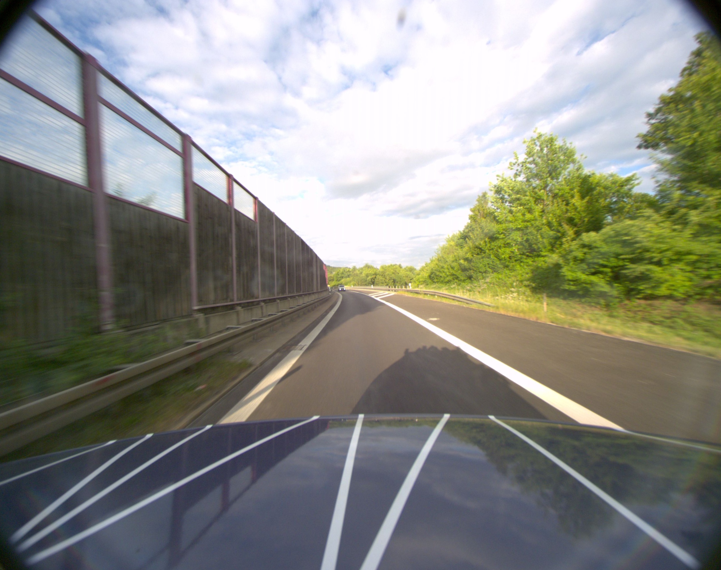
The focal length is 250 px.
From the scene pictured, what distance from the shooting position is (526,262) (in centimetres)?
1776

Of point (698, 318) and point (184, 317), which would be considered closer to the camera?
point (184, 317)

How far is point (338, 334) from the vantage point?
8.75 meters

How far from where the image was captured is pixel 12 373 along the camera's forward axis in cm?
266

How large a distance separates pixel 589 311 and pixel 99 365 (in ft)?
46.4

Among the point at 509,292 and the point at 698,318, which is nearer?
the point at 698,318

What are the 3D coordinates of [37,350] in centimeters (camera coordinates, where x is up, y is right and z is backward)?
(-76, -395, -308)

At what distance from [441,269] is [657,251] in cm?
2112

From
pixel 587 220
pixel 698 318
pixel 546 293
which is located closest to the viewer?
pixel 698 318

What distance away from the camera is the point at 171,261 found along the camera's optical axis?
5.26m

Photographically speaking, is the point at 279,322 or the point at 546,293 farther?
the point at 546,293

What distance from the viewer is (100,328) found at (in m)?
3.84

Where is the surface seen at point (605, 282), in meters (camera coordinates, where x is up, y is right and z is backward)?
(0.19, 9.45, -9.80)

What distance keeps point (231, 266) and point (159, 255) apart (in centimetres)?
273

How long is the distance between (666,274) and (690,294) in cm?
87

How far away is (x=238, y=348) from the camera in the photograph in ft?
17.1

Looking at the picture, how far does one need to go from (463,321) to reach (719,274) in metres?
7.26

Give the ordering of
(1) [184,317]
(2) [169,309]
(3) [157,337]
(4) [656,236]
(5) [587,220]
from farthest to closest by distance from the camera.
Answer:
(5) [587,220], (4) [656,236], (1) [184,317], (2) [169,309], (3) [157,337]

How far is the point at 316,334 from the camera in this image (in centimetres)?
881

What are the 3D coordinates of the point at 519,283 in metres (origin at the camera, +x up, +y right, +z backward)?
(0.28, 10.02, -16.13)

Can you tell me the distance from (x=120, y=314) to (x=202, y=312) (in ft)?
6.32

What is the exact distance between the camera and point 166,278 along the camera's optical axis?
512 centimetres

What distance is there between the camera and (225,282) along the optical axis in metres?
7.33
